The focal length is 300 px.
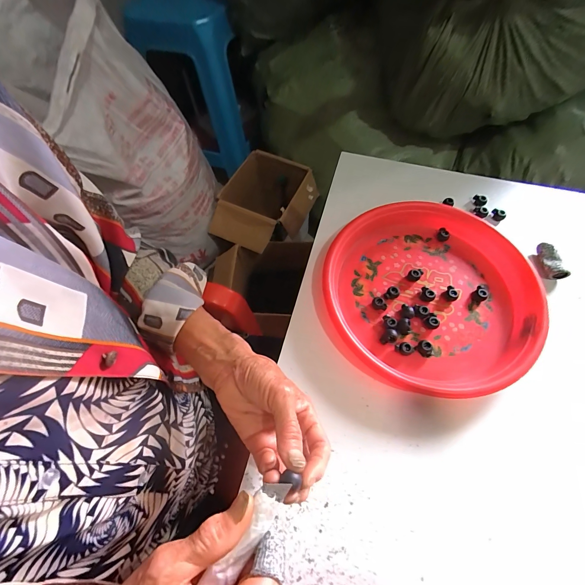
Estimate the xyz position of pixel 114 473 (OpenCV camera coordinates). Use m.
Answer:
(-0.147, 0.150, 0.245)

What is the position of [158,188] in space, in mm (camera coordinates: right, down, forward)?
(-280, -218, 618)

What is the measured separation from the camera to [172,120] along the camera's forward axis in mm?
603

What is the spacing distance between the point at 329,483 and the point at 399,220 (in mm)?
337

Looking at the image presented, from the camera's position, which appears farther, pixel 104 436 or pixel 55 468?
pixel 104 436

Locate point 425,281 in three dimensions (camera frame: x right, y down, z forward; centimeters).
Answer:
(17.4, -1.4, 38.7)

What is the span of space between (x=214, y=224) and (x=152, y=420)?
568 mm

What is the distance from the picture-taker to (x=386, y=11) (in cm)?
55.5

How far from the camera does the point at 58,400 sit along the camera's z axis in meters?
0.20

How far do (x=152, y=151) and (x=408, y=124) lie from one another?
582 mm

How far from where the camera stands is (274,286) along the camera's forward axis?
34.12 inches

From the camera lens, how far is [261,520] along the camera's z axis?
0.20 m

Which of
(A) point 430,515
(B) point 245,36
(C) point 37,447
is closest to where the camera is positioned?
(C) point 37,447

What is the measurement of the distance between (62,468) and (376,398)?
27.9cm

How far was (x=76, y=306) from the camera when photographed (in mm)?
210

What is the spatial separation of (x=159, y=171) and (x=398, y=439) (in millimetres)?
647

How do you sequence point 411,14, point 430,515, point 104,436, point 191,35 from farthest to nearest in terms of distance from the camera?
1. point 191,35
2. point 411,14
3. point 430,515
4. point 104,436

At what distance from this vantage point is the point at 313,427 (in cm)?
26.4

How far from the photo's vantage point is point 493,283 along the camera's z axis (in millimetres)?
386

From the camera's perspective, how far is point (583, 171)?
60.1cm

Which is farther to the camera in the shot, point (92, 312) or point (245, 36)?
point (245, 36)

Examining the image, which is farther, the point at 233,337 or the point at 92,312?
the point at 233,337

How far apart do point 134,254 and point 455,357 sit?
1.243 feet
